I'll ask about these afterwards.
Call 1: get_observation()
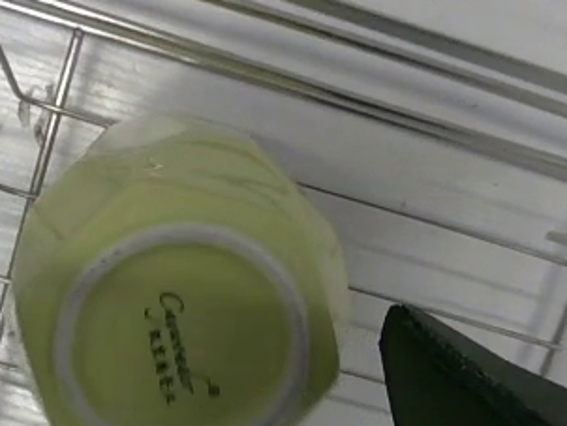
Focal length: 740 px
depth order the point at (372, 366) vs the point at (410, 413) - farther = the point at (372, 366)
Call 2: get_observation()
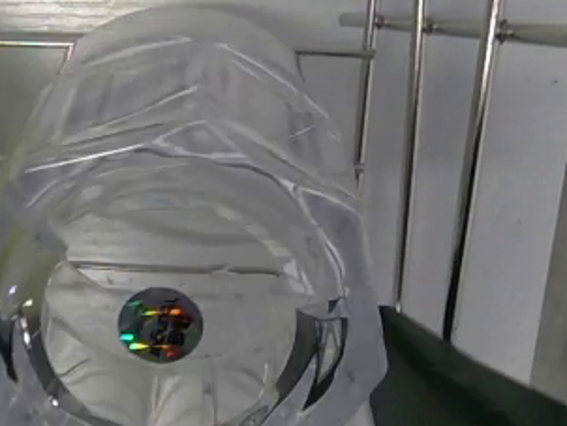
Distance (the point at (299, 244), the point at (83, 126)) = 4 centimetres
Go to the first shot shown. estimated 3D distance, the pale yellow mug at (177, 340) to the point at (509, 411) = 6 centimetres
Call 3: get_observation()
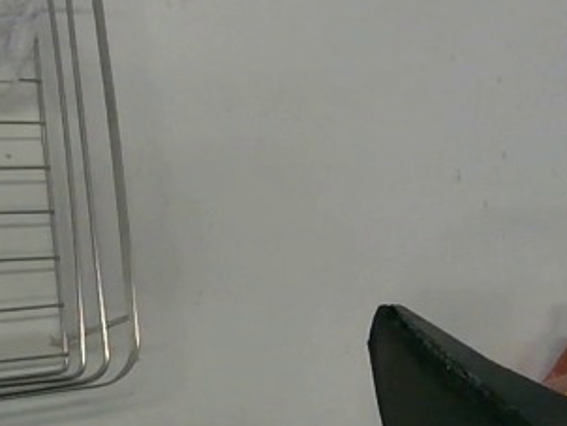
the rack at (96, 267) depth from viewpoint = 47 centimetres
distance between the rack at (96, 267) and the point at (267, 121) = 18 centimetres
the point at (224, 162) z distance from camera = 55 centimetres
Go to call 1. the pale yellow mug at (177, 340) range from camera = 14 centimetres
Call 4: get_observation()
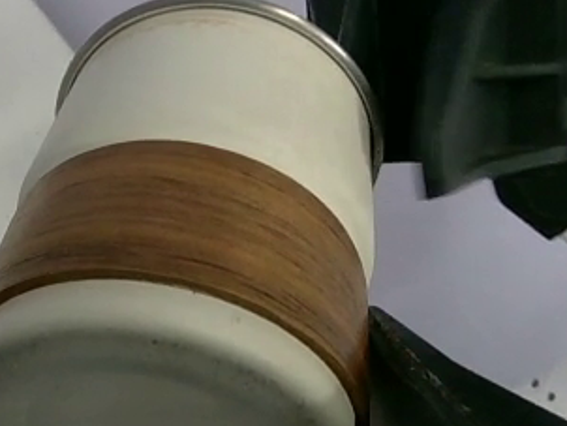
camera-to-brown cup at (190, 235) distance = 10 centimetres
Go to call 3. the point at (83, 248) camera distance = 47 centimetres
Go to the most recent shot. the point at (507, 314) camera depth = 88 centimetres
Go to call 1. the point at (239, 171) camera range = 14 centimetres
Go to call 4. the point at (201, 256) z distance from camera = 10 centimetres
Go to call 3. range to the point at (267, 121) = 58 centimetres
